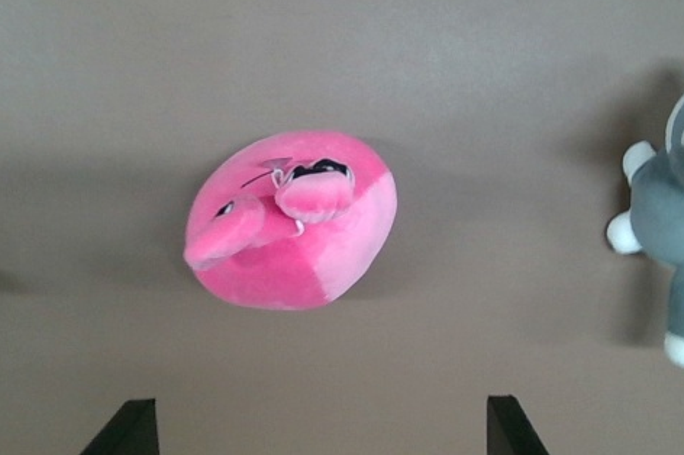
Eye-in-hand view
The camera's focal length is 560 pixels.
- gripper tip distance to the pink toy at (290, 222) (centimetres): 24.3
